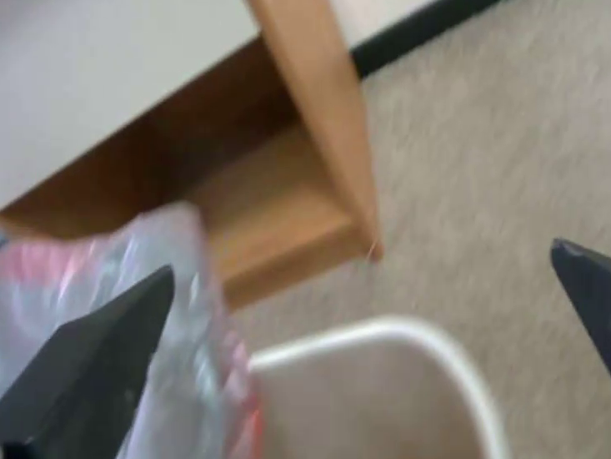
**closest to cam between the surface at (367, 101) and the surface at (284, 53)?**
the surface at (284, 53)

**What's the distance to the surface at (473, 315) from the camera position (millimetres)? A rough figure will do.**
approx. 455 mm

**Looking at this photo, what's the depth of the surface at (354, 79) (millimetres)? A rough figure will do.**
approx. 712 mm

